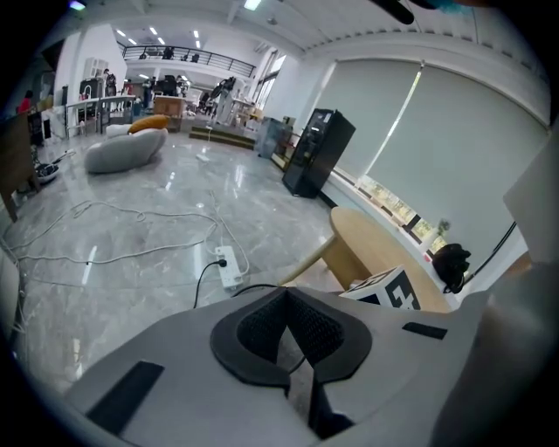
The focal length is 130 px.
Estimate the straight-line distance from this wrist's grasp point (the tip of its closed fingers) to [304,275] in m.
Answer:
0.683

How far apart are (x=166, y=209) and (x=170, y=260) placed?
0.386 metres

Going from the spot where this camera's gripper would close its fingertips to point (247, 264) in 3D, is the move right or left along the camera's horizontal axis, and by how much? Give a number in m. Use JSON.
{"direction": "left", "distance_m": 0.191}

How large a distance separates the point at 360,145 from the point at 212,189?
189.3 cm

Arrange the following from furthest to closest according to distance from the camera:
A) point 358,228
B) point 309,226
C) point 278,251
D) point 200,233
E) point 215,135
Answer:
point 215,135, point 309,226, point 278,251, point 200,233, point 358,228

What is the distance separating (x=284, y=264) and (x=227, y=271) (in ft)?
1.057

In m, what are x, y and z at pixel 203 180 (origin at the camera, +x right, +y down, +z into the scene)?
(-0.729, -0.377, 1.057)

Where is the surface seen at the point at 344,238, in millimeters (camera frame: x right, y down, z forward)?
(157, 44, 321)

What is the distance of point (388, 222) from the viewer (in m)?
1.141

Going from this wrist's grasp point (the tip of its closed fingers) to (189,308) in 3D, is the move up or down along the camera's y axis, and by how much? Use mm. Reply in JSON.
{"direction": "down", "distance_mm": 273}

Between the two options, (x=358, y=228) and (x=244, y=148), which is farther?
(x=244, y=148)

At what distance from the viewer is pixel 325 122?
44.15 inches

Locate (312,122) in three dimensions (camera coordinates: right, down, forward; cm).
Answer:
(32.3, -112.6, 127.2)

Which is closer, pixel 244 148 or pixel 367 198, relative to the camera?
pixel 367 198

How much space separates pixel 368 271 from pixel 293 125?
2930 millimetres

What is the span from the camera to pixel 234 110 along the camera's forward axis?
293.8 cm

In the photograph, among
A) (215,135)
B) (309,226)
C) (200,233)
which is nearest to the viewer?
(200,233)

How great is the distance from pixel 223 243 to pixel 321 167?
1295 mm

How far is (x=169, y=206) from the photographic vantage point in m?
0.684

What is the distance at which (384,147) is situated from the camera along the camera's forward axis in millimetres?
1250

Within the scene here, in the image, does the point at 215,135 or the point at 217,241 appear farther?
the point at 215,135

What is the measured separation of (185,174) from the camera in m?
1.017

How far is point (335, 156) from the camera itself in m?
1.376

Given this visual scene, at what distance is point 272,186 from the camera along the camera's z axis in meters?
1.538

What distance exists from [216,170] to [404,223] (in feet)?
7.177

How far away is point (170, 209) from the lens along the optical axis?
677mm

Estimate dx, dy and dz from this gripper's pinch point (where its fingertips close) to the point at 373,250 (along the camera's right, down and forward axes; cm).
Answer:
(25.4, 3.0, 22.8)
